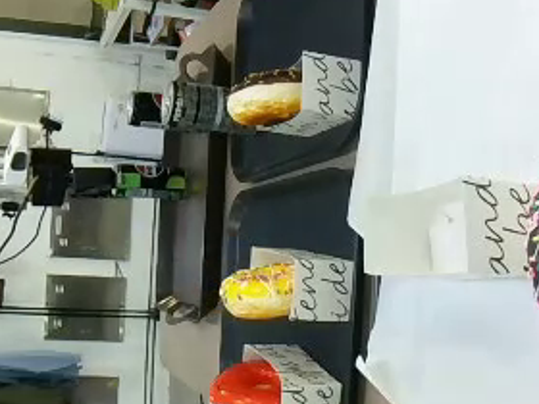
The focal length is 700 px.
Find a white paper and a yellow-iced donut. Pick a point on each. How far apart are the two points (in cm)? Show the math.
White paper: pixel (310, 393), depth: about 56.0 cm
Yellow-iced donut: pixel (255, 293), depth: about 55.9 cm
Difference in the image plane: about 9.3 cm
Depth difference = 56.0 - 55.9 = 0.1 cm
Distance = sqrt(difference in the image plane^2 + depth difference^2) = sqrt(9.3^2 + 0.1^2) = 9.3 cm
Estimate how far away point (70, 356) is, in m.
3.816
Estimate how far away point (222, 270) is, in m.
0.884
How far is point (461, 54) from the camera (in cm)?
40.4
